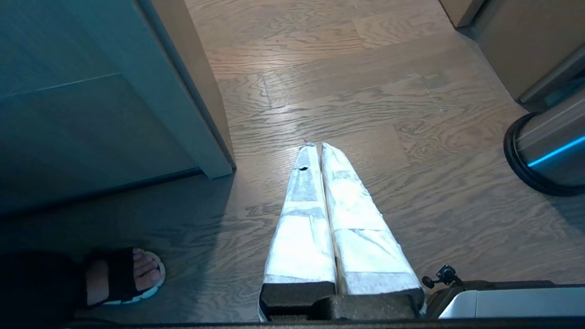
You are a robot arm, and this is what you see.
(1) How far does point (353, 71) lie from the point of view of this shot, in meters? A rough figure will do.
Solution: approx. 0.89 meters
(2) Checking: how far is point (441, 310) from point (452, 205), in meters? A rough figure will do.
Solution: approx. 0.37 meters
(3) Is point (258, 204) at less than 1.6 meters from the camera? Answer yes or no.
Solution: yes
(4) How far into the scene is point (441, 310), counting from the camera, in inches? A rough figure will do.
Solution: approx. 17 inches
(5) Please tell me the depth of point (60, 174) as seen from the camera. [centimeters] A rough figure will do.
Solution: approx. 59 centimeters
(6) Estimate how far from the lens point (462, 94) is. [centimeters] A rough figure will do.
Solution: approx. 85 centimeters
